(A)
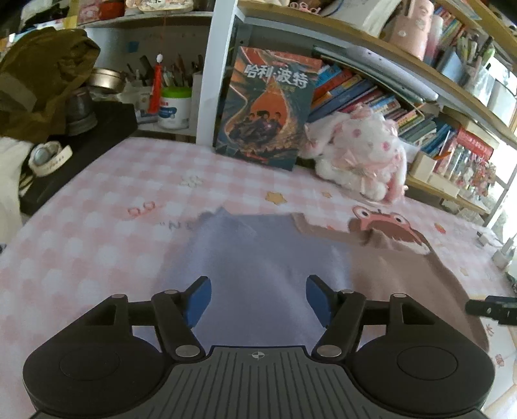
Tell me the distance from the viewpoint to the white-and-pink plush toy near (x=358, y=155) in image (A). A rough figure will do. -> around 17 inches
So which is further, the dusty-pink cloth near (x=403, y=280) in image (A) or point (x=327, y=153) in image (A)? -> point (x=327, y=153) in image (A)
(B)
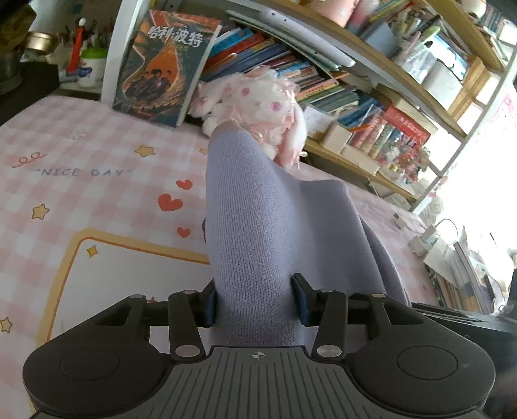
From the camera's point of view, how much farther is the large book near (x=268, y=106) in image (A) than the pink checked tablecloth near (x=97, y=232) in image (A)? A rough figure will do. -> around 7 inches
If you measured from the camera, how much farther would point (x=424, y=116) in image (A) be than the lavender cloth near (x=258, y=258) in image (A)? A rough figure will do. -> around 9 inches
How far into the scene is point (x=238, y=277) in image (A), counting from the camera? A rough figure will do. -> around 10 inches
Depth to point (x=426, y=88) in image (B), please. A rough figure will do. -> around 16 inches
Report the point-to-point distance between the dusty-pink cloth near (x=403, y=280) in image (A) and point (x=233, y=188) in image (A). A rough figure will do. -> around 12 inches
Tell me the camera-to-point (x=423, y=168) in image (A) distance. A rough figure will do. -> around 21 inches
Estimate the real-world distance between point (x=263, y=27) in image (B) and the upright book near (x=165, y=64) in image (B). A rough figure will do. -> around 9 inches
